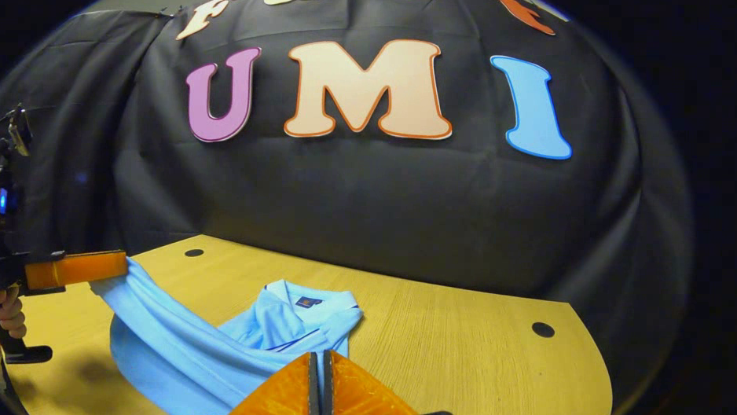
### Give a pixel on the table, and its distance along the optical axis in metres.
485,363, 0.26 m

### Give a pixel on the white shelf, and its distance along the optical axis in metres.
I can't find the white shelf in this picture.

